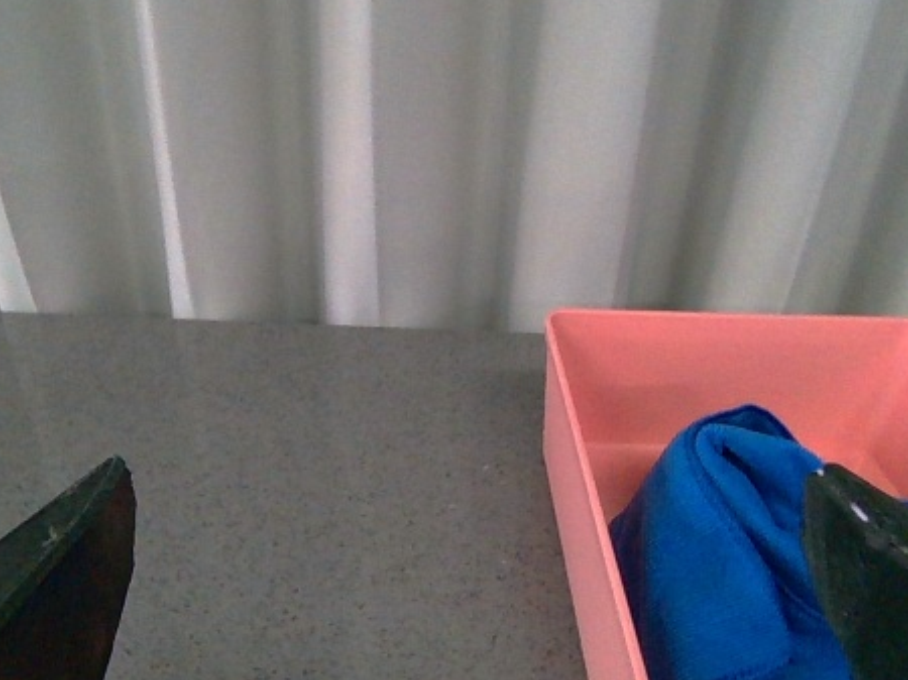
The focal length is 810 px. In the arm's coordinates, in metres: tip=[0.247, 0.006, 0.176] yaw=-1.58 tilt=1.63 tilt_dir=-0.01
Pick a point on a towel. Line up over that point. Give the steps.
Towel: pixel (735, 586)
Spot straight below the gripper: below the picture
Gap right in the picture ≈ 0.142 m
Gap up in the picture ≈ 0.183 m
Picture right, in the arm's axes = (cos(yaw), sin(yaw)) = (cos(-1.58), sin(-1.58)) = (-0.009, -1.000)
Picture up, in the arm's axes = (-sin(yaw), cos(yaw)) = (1.000, -0.009)
Move = gap right · picture right + gap up · picture up = 0.142 · (-0.009, -1.000) + 0.183 · (1.000, -0.009) = (0.182, -0.144) m
New position = tip + move = (0.247, 0.006) + (0.182, -0.144) = (0.429, -0.138) m
Length of the move = √(0.182² + (-0.144)²) = 0.232 m
Lined up before the move (within 0.02 m)? 0.232 ≥ 0.02, so no
